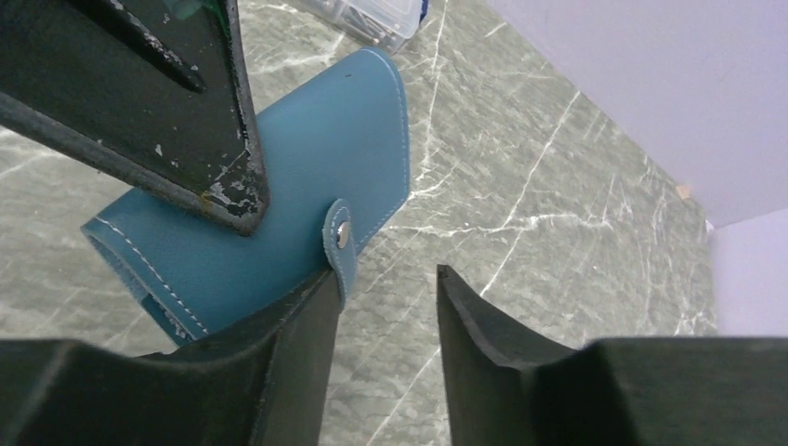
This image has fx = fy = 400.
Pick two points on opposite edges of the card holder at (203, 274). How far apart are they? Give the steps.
Real span ≈ 9.8 cm
Edges: (140, 303), (408, 137)
Span in the image = sqrt((408 - 140)^2 + (303 - 137)^2) = 315 px
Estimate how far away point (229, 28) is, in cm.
8.2
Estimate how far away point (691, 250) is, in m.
0.61
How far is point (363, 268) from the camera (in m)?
0.31
